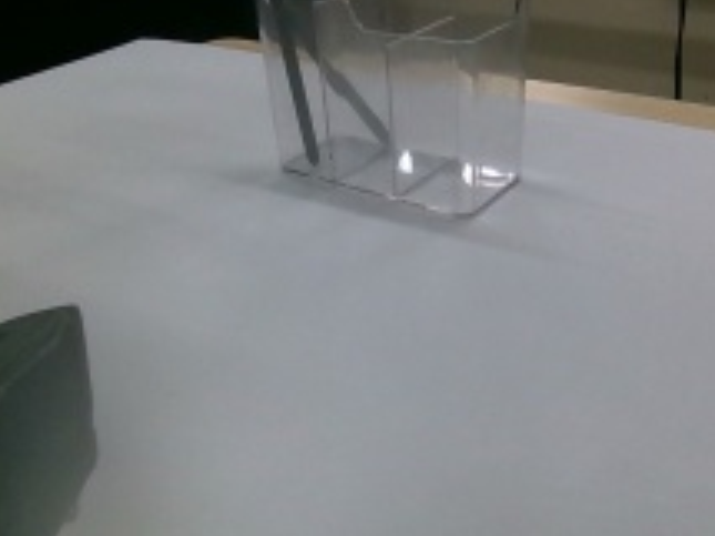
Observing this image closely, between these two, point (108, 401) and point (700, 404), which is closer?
point (700, 404)

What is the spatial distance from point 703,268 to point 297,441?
0.183 meters

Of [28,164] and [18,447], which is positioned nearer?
[18,447]

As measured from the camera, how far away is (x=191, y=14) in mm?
1174

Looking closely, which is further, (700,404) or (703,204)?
(703,204)

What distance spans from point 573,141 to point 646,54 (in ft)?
3.871

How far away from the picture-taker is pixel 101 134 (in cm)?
48.9

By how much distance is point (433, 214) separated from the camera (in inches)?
13.90

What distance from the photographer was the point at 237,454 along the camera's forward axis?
227 mm

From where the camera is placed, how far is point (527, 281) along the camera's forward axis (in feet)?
0.976

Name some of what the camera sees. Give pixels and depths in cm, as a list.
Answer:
- organizer (397, 84): 33.2 cm

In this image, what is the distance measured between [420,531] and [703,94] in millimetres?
1453

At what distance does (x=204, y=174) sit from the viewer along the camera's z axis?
0.418m

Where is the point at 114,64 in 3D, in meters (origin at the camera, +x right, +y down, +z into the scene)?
(-0.211, -0.176, 0.635)

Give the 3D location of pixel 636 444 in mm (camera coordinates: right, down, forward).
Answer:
(85, 54, 216)

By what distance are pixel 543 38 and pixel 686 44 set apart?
0.966ft

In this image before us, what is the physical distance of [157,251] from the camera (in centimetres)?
34.3

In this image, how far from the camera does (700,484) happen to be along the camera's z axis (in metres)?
0.201
